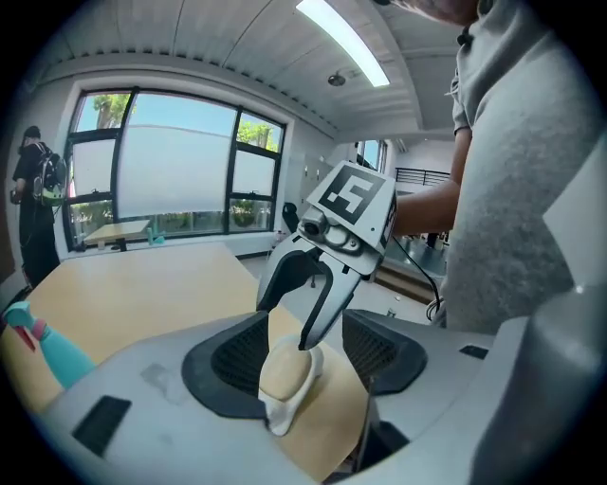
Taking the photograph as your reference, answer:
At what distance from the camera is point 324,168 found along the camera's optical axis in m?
2.46

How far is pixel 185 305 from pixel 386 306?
84.71 inches

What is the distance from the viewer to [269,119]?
2100 mm

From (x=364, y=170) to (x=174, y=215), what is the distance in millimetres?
2554

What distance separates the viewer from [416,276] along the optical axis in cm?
191.7

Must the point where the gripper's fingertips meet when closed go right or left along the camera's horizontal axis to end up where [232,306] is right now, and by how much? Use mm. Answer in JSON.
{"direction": "left", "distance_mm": 210}

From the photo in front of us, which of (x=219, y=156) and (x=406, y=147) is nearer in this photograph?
(x=219, y=156)

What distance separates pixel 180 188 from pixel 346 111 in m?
3.05

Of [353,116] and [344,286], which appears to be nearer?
[344,286]

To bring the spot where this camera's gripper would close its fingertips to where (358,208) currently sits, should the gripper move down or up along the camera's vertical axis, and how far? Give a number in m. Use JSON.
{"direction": "up", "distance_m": 0.084}

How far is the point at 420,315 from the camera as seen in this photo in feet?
5.11

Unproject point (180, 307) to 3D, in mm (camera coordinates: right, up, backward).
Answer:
(-337, -174, -289)

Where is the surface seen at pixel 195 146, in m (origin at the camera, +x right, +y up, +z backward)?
(-1.622, 1.399, -1.542)

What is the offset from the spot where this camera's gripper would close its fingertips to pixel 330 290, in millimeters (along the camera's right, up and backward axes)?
(15, 5, -28)

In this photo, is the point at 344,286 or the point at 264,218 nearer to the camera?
the point at 344,286

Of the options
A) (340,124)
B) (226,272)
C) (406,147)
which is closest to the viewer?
(226,272)

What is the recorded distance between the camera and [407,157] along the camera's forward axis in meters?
6.04

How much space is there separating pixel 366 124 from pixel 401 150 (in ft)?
19.36

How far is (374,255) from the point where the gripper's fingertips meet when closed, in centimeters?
7.7

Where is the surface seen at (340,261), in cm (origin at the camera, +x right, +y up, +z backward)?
(3.5, -2.1, -15.0)

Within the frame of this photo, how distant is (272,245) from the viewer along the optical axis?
2590 millimetres

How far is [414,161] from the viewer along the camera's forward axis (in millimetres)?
5818

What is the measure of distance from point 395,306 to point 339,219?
7.279 ft

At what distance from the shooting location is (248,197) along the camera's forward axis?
2.39 m

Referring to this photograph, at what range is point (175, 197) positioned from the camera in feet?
5.24

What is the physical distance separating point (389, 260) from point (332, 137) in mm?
2915

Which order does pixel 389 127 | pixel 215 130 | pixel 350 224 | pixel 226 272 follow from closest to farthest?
pixel 350 224 < pixel 226 272 < pixel 215 130 < pixel 389 127
